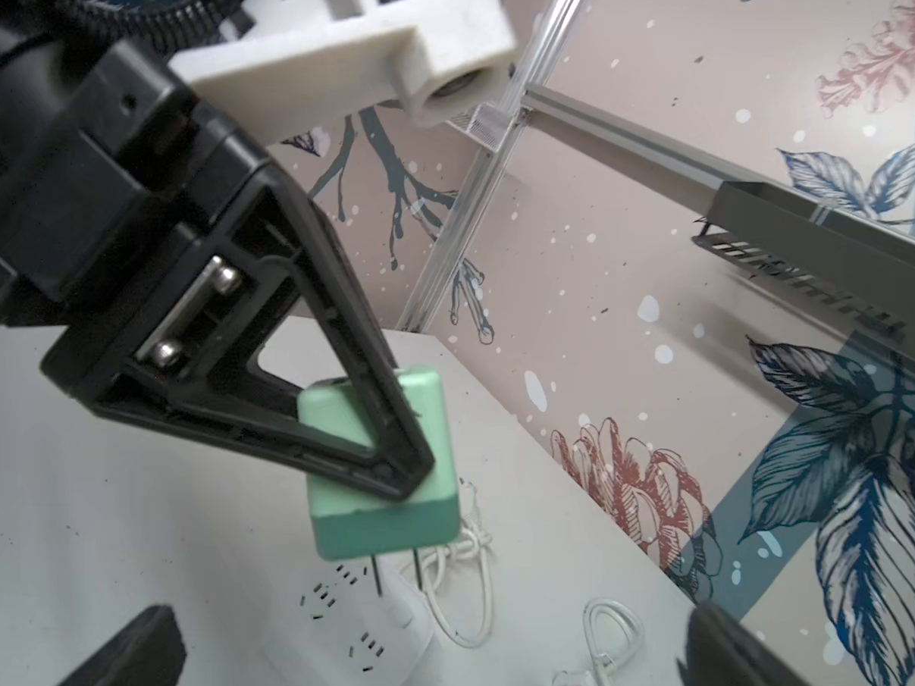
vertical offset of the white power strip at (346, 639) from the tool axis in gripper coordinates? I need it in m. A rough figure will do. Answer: Shift 0.21 meters down.
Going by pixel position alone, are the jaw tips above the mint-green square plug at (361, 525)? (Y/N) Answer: N.
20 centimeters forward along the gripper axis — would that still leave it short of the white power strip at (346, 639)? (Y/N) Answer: N
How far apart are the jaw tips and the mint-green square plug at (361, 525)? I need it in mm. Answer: Close to 46 millimeters.
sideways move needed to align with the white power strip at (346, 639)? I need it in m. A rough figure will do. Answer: Just about 0.05 meters left.
